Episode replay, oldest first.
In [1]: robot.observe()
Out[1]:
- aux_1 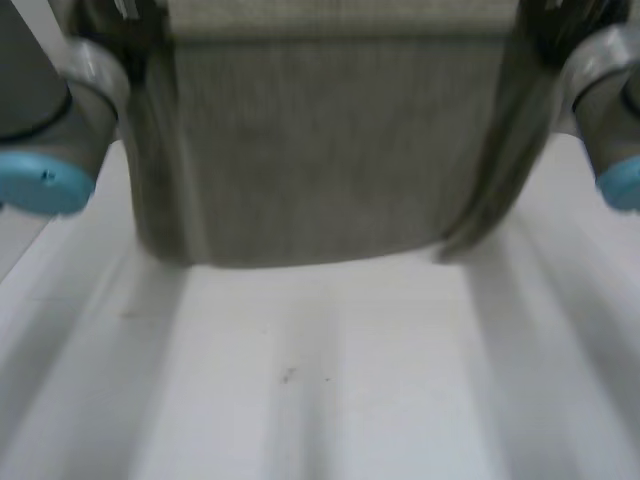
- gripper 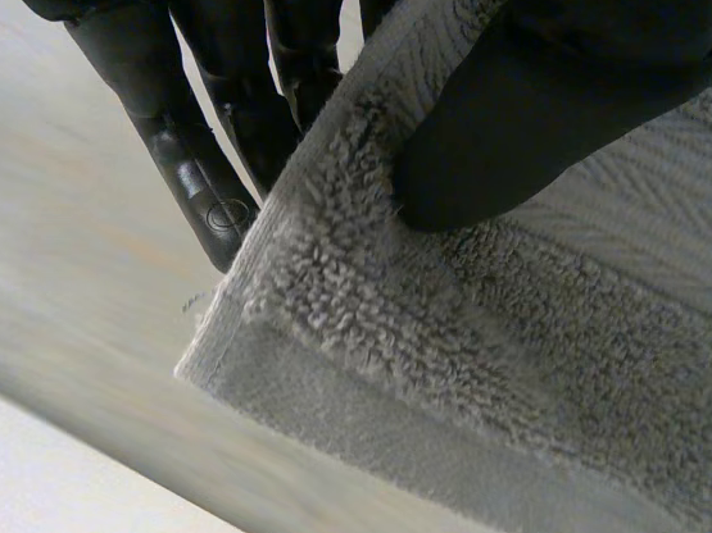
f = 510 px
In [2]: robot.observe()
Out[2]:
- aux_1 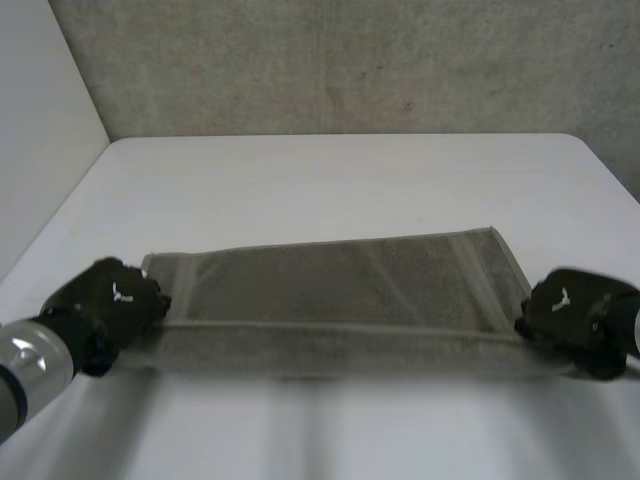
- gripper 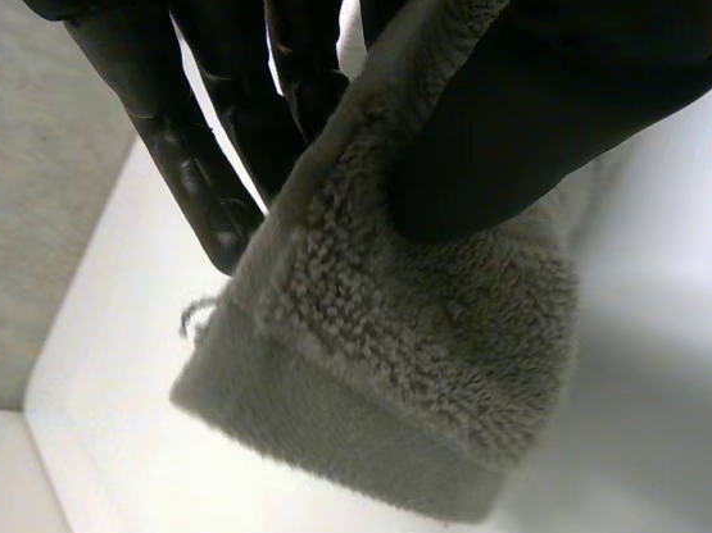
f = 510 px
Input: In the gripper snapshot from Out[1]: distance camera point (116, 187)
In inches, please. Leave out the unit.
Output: 22
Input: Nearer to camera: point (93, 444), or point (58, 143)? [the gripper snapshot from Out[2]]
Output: point (93, 444)
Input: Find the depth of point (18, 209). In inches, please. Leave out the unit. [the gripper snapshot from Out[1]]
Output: 22
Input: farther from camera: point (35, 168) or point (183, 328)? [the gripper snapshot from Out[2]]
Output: point (35, 168)
